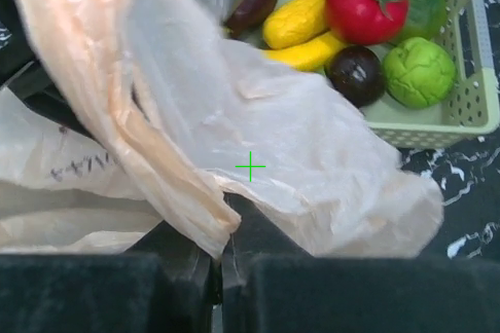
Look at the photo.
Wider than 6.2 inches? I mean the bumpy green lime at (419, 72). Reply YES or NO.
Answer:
NO
